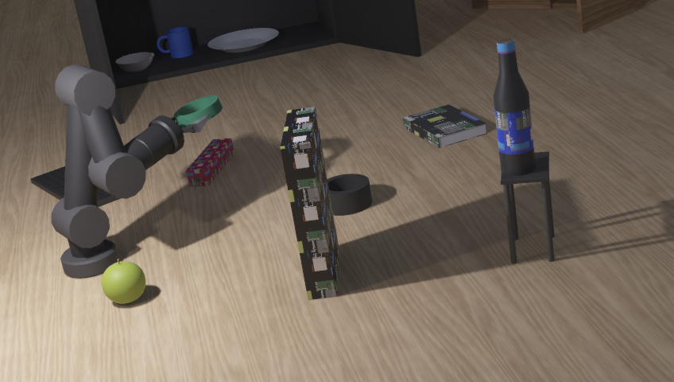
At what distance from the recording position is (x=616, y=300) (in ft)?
6.07

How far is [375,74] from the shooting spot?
3.19 metres

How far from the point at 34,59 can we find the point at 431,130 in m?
1.87

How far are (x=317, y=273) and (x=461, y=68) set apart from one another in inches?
50.36

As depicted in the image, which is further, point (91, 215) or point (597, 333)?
point (91, 215)

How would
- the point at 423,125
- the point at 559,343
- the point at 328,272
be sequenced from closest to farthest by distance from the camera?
the point at 559,343
the point at 328,272
the point at 423,125

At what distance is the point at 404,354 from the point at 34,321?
72.8cm

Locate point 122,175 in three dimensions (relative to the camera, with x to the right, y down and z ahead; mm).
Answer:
(-406, -29, 2157)

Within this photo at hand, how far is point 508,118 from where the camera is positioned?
6.316ft

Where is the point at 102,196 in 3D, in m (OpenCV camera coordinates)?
(-0.531, 0.012, 2.593)

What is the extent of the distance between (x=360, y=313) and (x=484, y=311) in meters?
0.21

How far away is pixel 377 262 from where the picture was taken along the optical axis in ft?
6.92

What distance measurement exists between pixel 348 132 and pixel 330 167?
22.1 cm

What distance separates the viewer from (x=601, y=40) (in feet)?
10.38

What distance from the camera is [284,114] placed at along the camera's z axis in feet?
9.81

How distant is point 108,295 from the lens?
82.11 inches

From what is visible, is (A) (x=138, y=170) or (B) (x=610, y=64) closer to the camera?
(A) (x=138, y=170)

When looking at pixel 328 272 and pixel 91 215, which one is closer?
pixel 328 272

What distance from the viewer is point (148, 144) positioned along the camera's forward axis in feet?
7.29

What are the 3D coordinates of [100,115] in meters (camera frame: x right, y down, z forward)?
(-0.448, -0.142, 2.167)

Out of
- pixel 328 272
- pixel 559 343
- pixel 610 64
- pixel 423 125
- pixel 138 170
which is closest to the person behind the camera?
pixel 559 343

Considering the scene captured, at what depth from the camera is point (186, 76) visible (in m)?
3.47

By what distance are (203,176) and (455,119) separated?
601mm
